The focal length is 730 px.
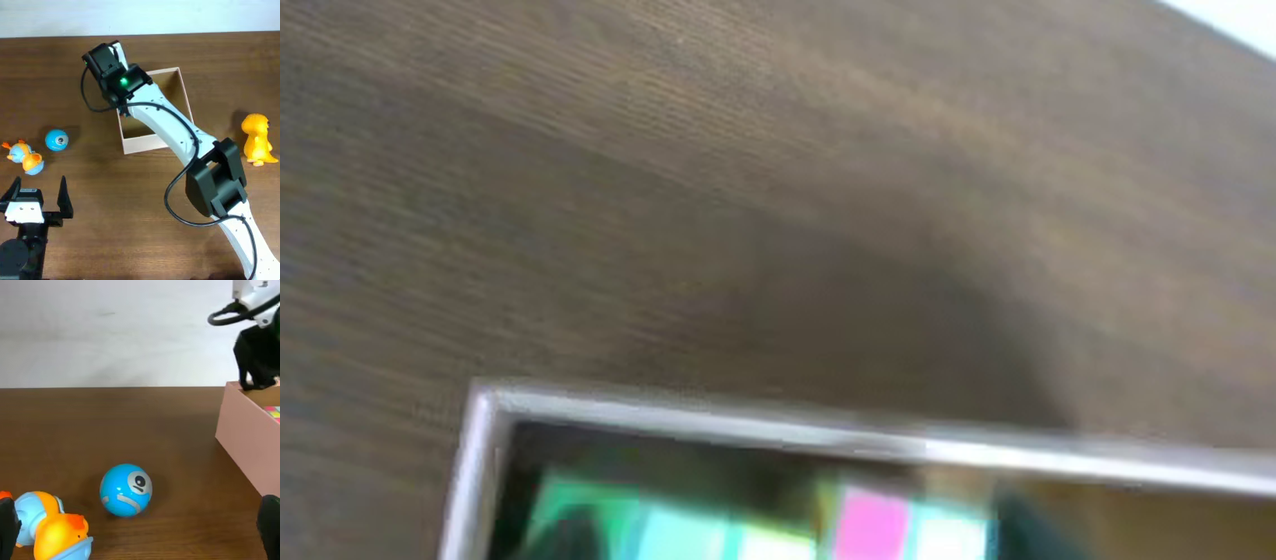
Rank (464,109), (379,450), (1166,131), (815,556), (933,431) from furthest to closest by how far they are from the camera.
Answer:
(1166,131), (933,431), (464,109), (379,450), (815,556)

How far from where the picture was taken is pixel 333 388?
0.588 ft

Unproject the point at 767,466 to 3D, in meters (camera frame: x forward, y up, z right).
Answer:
(0.206, -0.053, -0.003)

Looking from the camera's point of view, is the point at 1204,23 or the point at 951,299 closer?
the point at 951,299

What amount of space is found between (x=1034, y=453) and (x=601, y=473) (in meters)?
0.13

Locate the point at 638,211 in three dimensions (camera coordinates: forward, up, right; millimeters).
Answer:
(212, 20, -41)

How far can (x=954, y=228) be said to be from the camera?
0.796 ft

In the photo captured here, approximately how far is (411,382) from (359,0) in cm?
10.7

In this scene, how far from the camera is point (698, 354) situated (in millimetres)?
208

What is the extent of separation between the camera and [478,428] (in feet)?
0.61

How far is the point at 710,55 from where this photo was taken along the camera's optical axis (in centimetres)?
22.9

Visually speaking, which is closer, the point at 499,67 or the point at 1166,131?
the point at 499,67

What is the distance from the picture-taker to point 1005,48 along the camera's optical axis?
266 mm

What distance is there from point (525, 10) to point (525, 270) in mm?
79

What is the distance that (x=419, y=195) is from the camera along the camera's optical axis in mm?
194

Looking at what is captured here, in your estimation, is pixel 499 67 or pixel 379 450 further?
pixel 499 67

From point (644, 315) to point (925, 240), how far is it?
0.310 feet

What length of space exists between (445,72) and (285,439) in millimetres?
104

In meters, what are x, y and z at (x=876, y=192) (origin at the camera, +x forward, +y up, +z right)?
(0.237, 0.029, 0.032)

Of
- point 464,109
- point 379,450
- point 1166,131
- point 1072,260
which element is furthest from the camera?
point 1166,131

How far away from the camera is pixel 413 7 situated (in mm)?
204

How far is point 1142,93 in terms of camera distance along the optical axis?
0.28 metres

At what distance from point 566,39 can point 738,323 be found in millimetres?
99
